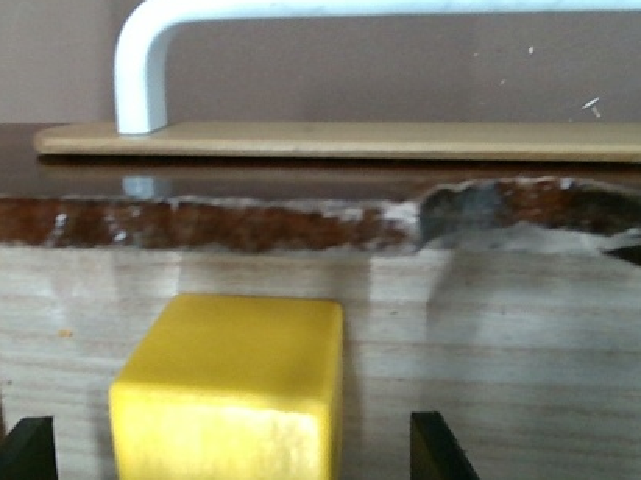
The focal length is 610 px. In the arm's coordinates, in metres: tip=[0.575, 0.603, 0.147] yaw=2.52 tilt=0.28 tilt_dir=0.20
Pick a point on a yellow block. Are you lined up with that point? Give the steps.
Yellow block: at (226, 454)
Going straight down, the gripper lands at: (234, 424)
Offset right in the image ~ 0.006 m
Offset up in the image ~ 0.015 m, ignoring height (the point only appears below the landing spot because of the viewpoint)
Image right, in the arm's axes = (cos(yaw), sin(yaw)) = (cos(2.52), sin(2.52)) = (-0.813, 0.582)
Image up, in the arm's axes = (-sin(yaw), cos(yaw)) = (-0.582, -0.813)
Move = offset right * image right + offset up * image up = 0.006 * (-0.813, 0.582) + 0.015 * (-0.582, -0.813) = (-0.014, -0.009) m
Target = tip + move = (0.575, 0.603) + (-0.014, -0.009) = (0.561, 0.594) m
Distance to move = sqrt((-0.014)**2 + (-0.009)**2) = 0.017 m
Lined up (within 0.02 m)? 0.017 < 0.02, so yes
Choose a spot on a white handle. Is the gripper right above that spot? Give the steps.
White handle: at (395, 2)
Going straight down, the gripper lands at: (234, 424)
Offset right in the image ~ 0.038 m
Offset up in the image ~ 0.108 m
Image right, in the arm's axes = (cos(yaw), sin(yaw)) = (cos(2.52), sin(2.52)) = (-0.813, 0.582)
Image up, in the arm's axes = (-sin(yaw), cos(yaw)) = (-0.582, -0.813)
Move = offset right * image right + offset up * image up = 0.038 * (-0.813, 0.582) + 0.108 * (-0.582, -0.813) = (-0.094, -0.066) m
Target = tip + move = (0.575, 0.603) + (-0.094, -0.066) = (0.481, 0.537) m
Distance to move = sqrt((-0.094)**2 + (-0.066)**2) = 0.115 m
Lined up (within 0.02 m)? 0.115 >= 0.02, so no
